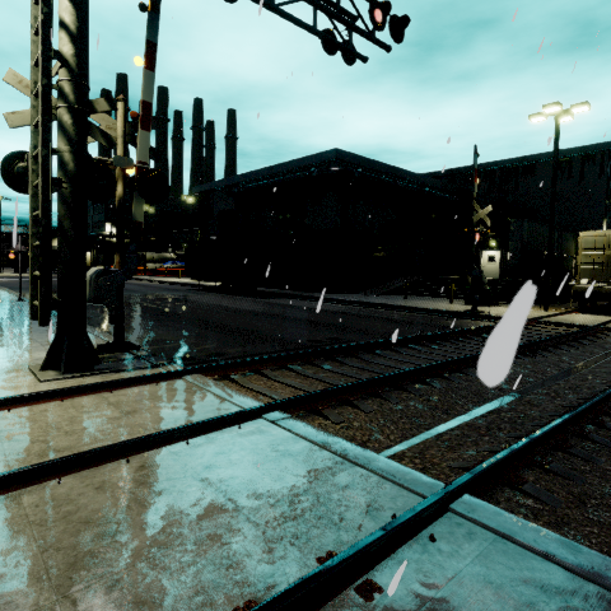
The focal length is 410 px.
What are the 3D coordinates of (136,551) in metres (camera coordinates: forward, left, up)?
(2.59, 1.07, -1.55)

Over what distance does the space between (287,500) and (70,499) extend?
65.3 inches

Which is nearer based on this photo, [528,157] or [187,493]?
[187,493]

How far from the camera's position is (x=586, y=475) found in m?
4.26

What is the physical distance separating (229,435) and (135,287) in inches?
1310

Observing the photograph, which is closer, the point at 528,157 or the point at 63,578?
the point at 63,578

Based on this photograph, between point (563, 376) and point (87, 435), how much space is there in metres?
9.03

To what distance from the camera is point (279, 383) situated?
7002 mm

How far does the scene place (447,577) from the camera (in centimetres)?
259

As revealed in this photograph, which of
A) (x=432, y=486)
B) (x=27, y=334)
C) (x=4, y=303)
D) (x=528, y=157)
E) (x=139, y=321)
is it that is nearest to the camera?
(x=432, y=486)

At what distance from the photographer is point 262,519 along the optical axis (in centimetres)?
300

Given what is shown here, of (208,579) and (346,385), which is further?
(346,385)

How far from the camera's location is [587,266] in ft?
70.8

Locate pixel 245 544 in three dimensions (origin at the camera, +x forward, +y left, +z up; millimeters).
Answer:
(2735, 407, -1563)

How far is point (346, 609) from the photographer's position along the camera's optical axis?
2.29m

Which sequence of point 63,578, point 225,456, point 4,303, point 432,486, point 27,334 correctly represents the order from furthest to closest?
1. point 4,303
2. point 27,334
3. point 225,456
4. point 432,486
5. point 63,578

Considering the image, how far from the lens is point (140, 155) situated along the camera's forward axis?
27.1 ft

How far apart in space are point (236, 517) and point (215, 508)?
193mm

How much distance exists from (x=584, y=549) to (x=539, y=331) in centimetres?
1378

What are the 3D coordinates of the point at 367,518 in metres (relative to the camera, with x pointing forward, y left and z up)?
(3.11, -0.44, -1.56)

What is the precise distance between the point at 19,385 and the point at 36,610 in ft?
14.9

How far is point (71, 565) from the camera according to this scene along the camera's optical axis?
243 centimetres

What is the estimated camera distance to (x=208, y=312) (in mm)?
17810
